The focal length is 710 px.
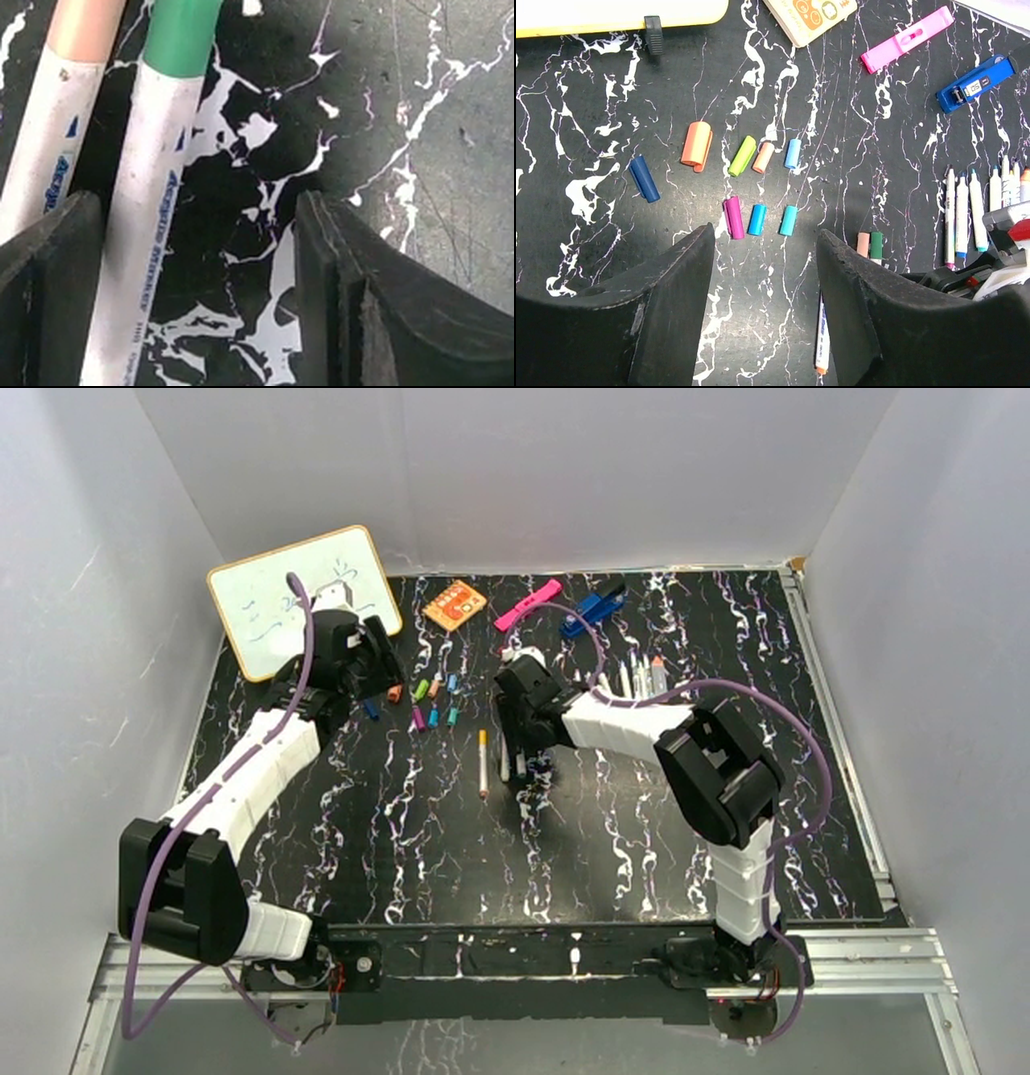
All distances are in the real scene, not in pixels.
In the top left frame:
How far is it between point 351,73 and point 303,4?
0.056 ft

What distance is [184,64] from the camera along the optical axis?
0.437 ft

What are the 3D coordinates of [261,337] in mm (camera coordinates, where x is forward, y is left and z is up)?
(166, -1, -32)

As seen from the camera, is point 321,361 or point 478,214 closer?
point 321,361

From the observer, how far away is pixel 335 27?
14.0 centimetres

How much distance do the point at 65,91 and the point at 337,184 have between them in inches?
2.32

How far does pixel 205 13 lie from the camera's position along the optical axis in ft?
0.429

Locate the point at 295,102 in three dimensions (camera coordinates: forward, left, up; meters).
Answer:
(0.145, -0.008, 0.019)

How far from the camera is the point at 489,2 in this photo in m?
0.138

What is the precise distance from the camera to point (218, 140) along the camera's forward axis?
0.148 m

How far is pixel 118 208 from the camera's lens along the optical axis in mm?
146

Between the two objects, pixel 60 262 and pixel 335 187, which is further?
pixel 335 187

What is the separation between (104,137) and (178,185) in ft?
0.061

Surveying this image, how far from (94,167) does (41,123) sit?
1.7 centimetres

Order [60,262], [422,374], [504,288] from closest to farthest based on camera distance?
1. [422,374]
2. [60,262]
3. [504,288]

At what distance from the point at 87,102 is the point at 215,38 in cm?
2.8

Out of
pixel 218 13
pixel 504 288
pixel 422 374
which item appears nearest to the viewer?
pixel 422 374

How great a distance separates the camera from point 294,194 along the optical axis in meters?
0.153

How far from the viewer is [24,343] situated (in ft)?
0.287

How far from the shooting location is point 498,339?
72 millimetres

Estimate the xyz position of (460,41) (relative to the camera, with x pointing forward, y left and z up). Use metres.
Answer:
(0.140, -0.040, 0.030)

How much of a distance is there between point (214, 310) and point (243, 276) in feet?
0.036

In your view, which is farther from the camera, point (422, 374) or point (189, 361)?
point (189, 361)
